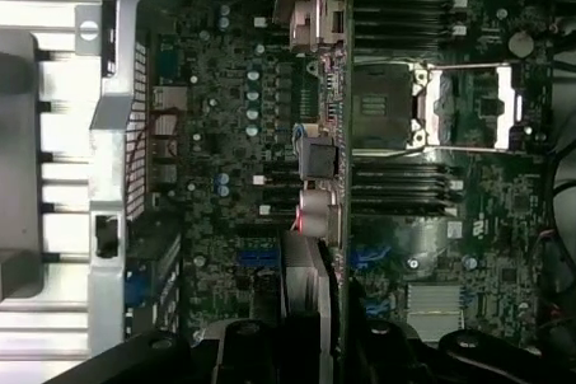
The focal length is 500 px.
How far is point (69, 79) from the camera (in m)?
0.389
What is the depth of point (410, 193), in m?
0.381
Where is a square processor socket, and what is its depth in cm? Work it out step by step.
Location: (382, 87)
Opposite edges: (382, 64), (382, 148)
Size in the image = 148 - 64 = 84 px
Real size ≈ 6.3 cm
Depth = focal length × real size / size in the image = 500 × 6.3 / 84 = 37.5 cm
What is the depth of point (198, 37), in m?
0.372
